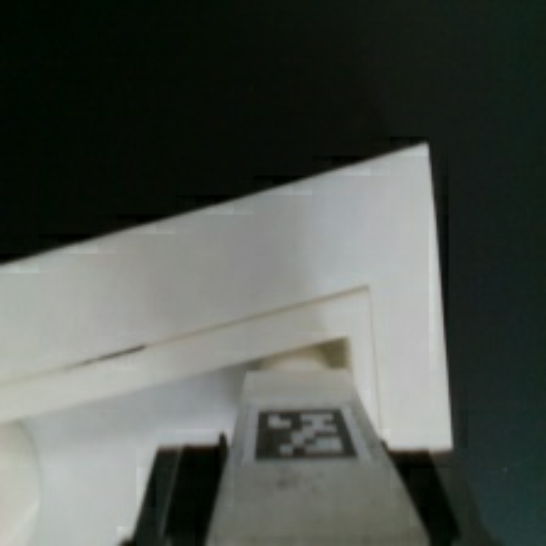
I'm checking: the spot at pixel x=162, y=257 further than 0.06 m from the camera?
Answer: Yes.
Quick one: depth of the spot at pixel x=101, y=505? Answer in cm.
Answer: 15 cm.
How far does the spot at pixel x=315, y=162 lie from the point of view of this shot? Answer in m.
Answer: 0.14 m.
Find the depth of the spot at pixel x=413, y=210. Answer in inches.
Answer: 5 in.
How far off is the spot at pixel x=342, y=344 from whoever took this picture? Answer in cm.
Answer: 12 cm.
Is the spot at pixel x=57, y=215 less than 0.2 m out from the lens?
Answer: Yes.
